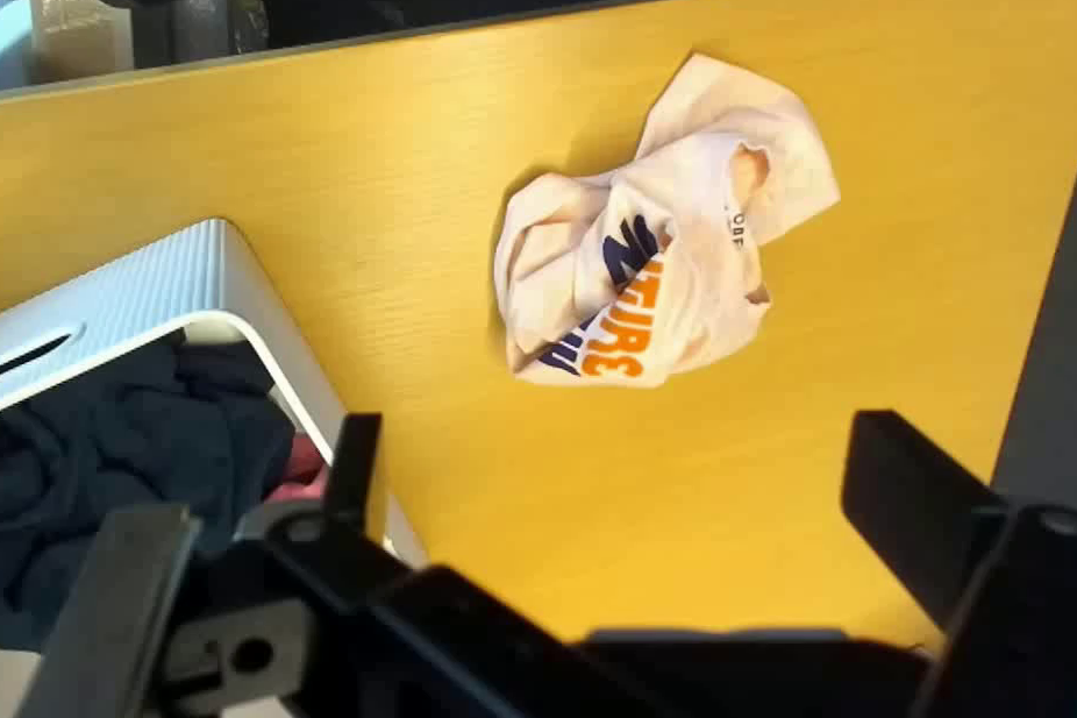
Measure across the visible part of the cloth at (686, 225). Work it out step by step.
Real span ≈ 26.9 cm
Endpoints: (508, 363), (814, 127)
Span in pixels = √((814 - 508)² + (363 - 127)²) = 386 px
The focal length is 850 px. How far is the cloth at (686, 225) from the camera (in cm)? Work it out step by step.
Distance from the camera = focal length · real span / span in pixels = 850 · 26.9 / 386 = 59.2 cm
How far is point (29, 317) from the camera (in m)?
0.52
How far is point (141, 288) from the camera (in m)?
0.48
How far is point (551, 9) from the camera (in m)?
0.54
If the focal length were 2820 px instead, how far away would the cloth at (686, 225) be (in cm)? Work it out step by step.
Distance from the camera = focal length · real span / span in pixels = 2820 · 26.9 / 386 = 196.5 cm
